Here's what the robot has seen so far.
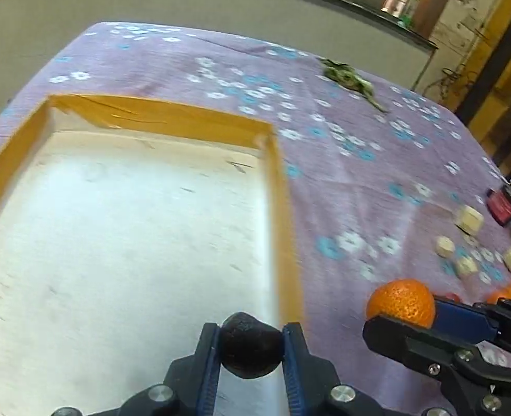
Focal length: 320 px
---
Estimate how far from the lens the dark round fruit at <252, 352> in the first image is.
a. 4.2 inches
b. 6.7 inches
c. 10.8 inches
a.
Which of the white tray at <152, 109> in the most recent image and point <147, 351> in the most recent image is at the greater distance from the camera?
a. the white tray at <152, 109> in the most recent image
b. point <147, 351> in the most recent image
a.
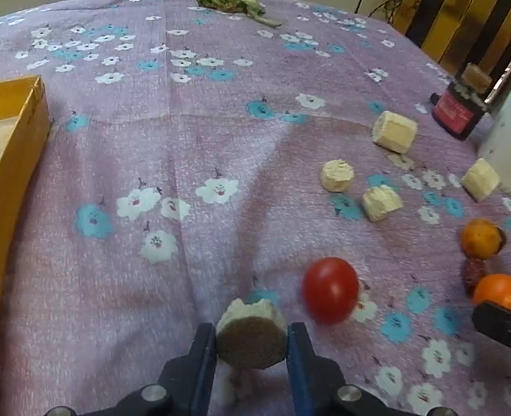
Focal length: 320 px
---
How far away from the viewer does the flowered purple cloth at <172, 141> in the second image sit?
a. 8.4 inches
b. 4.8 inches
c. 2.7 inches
a.
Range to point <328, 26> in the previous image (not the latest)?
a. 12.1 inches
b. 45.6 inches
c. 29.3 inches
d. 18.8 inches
b.
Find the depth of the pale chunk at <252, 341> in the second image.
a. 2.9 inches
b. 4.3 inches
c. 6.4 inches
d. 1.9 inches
b.
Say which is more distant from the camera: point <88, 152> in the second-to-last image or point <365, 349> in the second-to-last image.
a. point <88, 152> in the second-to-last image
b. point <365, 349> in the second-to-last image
a.
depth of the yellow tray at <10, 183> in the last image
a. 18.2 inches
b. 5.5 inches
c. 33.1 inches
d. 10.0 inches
b.
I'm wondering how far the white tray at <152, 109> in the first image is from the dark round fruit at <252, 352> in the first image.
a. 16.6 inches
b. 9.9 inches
b.
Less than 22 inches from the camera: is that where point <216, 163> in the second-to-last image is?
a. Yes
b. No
a.
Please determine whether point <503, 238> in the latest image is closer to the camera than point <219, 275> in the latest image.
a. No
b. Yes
a.
